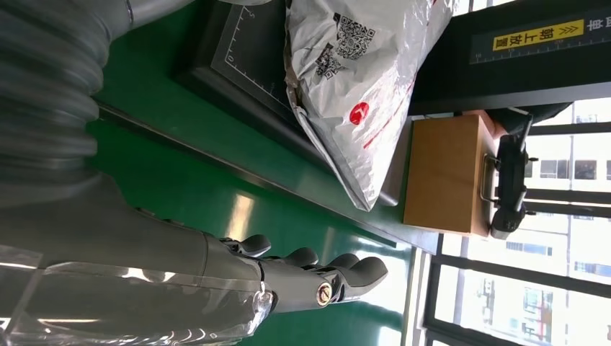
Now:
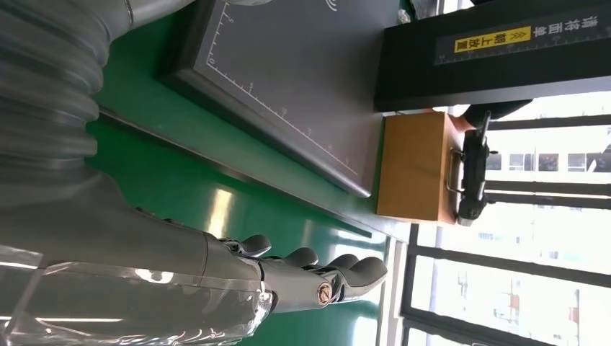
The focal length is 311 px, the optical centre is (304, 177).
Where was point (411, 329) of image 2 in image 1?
[434, 341]
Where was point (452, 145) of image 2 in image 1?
[486, 152]
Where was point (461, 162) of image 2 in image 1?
[495, 169]
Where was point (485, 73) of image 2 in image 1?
[528, 73]
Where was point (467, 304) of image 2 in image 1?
[493, 317]
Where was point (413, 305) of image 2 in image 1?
[436, 316]
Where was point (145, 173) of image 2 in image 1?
[160, 177]
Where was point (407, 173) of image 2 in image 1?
[436, 180]
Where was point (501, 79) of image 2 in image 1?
[548, 79]
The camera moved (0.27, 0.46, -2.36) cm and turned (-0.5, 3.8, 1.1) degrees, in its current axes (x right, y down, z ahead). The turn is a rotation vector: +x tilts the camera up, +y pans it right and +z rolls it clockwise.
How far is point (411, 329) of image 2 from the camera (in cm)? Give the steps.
Same point in image 1: (434, 341)
Lens distortion: small
Corrected for the turn = (434, 341) rotated by (0.5, -3.8, -1.1) degrees = (413, 331)
Disparity in x = 413 - 411 = 2 px, too small to triangulate
Estimated depth: about 264.8 cm
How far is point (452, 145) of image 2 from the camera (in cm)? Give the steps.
Same point in image 1: (486, 152)
Lens distortion: small
Corrected for the turn = (486, 152) rotated by (0.5, -3.8, -1.1) degrees = (459, 147)
Disparity in x = 459 - 452 = 7 px, too small to triangulate
Estimated depth: about 63.4 cm
